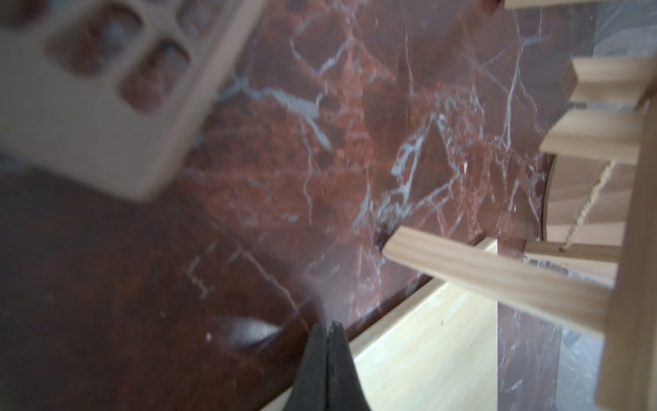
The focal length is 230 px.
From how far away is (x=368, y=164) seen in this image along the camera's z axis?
105 mm

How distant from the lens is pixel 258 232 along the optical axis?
0.079 meters

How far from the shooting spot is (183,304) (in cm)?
6.9

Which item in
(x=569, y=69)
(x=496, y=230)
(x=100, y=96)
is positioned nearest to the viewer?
(x=100, y=96)

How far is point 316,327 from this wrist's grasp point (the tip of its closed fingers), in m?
0.008

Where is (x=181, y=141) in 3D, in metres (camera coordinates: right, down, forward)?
(-0.041, -0.016, 0.064)

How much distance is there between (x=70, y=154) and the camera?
0.053 metres

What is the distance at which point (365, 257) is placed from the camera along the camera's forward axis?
0.110 metres

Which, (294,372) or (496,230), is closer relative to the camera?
(294,372)

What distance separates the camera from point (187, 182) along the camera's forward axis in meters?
0.066

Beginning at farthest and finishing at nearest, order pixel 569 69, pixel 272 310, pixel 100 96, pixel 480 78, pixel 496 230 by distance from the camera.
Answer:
pixel 496 230, pixel 480 78, pixel 569 69, pixel 272 310, pixel 100 96

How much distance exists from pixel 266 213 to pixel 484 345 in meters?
0.219

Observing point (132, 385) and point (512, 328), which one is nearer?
point (132, 385)

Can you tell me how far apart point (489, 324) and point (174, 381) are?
0.228 meters

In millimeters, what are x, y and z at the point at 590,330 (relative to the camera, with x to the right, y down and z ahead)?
(82, 37, 71)

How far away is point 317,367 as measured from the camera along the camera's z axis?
7.0 cm

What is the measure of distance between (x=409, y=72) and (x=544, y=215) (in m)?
0.258

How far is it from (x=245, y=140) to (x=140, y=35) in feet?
0.108

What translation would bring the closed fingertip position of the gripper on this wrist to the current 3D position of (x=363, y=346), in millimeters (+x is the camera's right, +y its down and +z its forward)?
(17, 13, 14)

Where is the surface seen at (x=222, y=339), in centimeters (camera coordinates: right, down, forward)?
(-3.4, 4.2, 7.6)

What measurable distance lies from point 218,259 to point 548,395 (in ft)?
1.861

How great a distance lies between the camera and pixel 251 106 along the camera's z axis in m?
0.074

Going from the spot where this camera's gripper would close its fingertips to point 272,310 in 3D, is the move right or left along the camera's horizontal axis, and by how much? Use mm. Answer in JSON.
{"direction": "left", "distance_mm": 20}

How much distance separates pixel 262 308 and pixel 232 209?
0.036m

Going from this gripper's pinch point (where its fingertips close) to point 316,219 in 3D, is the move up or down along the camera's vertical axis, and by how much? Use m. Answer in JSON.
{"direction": "up", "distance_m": 0.045}

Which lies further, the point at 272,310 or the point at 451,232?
the point at 451,232

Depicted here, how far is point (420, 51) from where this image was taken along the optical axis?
11.7 centimetres
